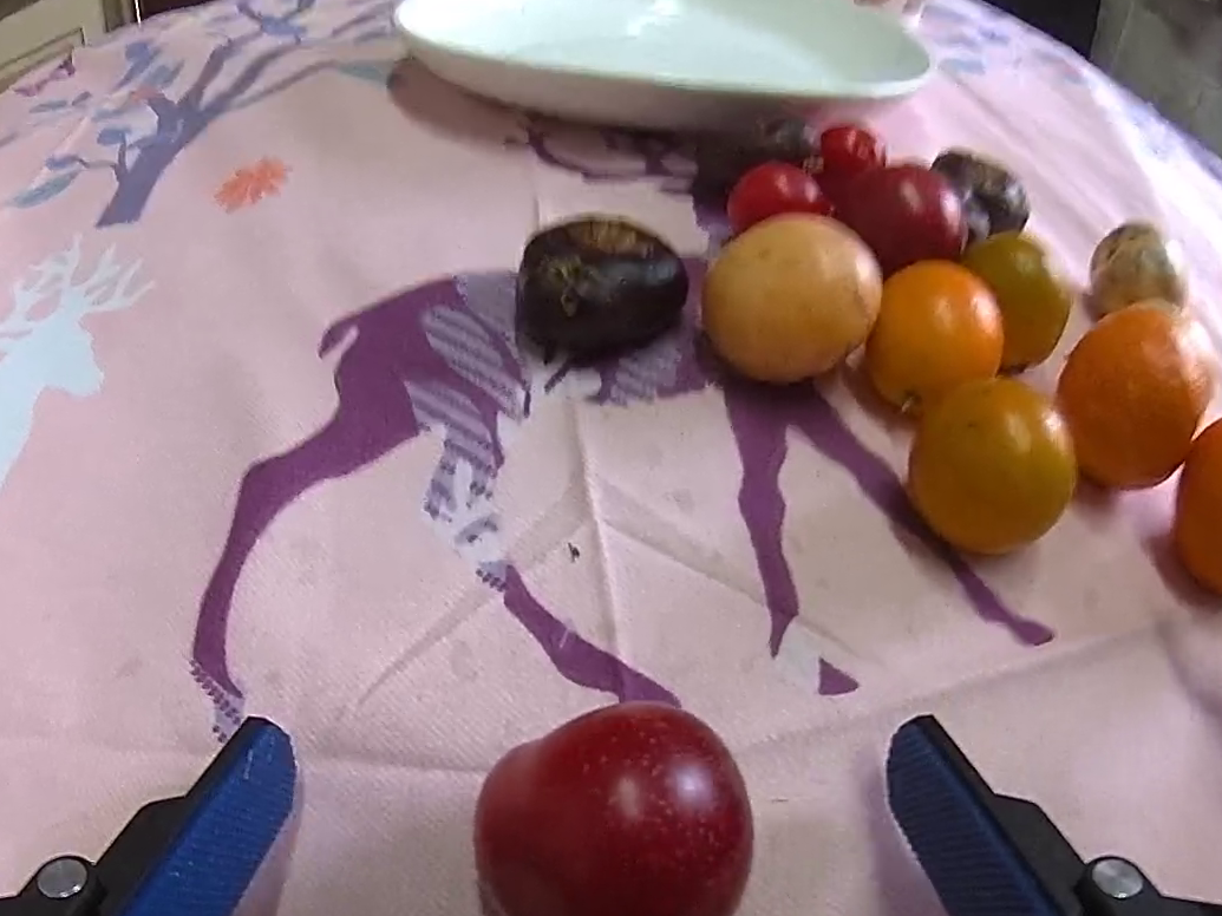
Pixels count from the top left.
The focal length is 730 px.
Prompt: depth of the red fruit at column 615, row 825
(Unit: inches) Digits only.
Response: 3.2

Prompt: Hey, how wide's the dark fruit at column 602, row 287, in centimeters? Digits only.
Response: 4.2

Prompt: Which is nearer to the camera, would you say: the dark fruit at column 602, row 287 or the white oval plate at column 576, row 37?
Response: dark fruit

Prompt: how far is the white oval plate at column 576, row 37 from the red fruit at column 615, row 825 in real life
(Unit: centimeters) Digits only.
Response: 37.1

